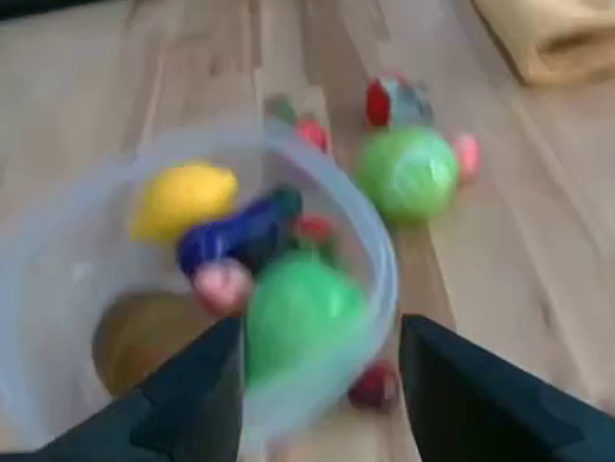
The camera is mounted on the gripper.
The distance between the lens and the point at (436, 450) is 8.7cm.
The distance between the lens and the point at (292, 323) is 20.6cm.
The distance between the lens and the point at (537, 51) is 34.9cm.
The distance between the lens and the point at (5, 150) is 39.5cm.
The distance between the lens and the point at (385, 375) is 22.5cm.
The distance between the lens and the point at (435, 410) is 8.8cm.
